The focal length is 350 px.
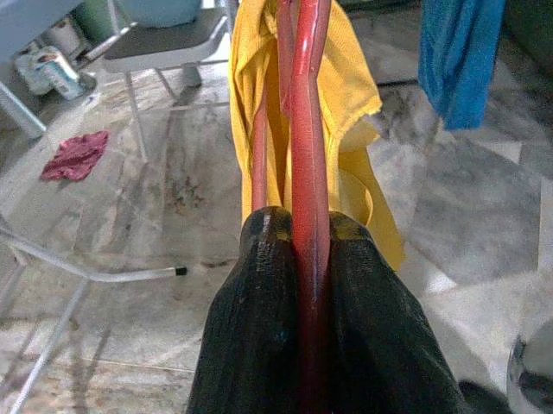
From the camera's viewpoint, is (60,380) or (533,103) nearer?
(60,380)

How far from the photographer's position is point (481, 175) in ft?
3.390

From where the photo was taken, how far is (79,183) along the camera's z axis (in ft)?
4.291

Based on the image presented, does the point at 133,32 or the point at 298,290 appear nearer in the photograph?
the point at 298,290

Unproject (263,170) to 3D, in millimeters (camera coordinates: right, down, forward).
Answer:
(-6, -13, 130)

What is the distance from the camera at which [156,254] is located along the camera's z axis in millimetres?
1026

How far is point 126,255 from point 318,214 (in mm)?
1080

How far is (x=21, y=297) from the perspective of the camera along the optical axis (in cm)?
101.7

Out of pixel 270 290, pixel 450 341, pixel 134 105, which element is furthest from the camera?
pixel 134 105

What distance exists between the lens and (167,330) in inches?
34.55

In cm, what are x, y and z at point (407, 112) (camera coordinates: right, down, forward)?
(46.7, -33.6, 127.5)

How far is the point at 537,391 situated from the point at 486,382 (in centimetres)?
41.6

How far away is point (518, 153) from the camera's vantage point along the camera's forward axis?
42.07 inches

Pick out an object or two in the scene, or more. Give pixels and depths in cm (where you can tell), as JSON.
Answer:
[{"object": "red bars", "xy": [310, 130], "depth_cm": 8.5}, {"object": "yellow shirt", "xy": [351, 85]}]

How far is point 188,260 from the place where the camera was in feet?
3.256

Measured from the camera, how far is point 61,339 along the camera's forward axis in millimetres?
911

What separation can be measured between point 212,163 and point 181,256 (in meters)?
0.380

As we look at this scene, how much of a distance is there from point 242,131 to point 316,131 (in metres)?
0.066
